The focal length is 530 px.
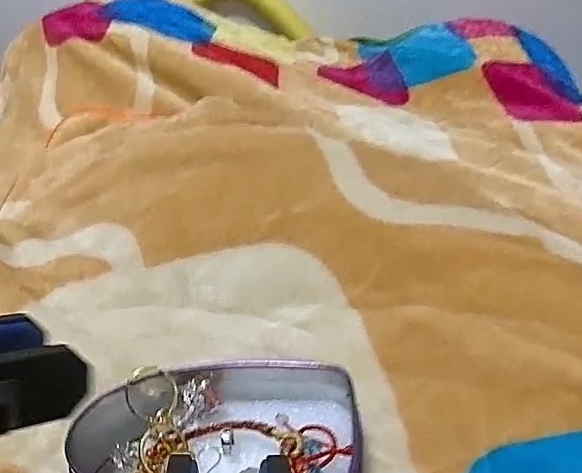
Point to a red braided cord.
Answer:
[237,437]

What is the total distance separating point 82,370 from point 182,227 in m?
0.17

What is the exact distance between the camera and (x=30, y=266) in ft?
0.94

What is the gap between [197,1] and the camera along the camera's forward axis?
1.35 metres

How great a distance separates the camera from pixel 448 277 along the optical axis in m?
0.26

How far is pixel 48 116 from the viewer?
0.55 metres

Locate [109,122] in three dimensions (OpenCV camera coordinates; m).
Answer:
(-0.182, -0.123, 0.522)

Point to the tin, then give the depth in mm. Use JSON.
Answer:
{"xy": [344, 394], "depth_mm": 175}

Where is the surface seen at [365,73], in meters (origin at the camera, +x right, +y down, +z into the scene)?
(0.102, -0.220, 0.689)

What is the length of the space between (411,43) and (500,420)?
603 millimetres

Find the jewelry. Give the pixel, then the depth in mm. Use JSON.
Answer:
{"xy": [189, 420], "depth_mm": 180}

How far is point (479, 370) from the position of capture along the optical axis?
207mm

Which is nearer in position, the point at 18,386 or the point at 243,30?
the point at 18,386

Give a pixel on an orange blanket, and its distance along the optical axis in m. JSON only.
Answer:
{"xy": [323, 221], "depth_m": 0.283}

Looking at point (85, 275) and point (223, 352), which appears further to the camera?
point (85, 275)

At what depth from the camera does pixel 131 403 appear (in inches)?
7.09

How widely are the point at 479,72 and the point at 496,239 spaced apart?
0.41 m

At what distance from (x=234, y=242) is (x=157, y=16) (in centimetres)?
49.7

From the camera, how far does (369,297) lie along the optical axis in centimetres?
25.1

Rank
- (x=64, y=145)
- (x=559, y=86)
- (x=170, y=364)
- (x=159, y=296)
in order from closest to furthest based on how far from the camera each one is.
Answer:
(x=170, y=364)
(x=159, y=296)
(x=64, y=145)
(x=559, y=86)

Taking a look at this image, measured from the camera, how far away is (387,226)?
0.919 ft
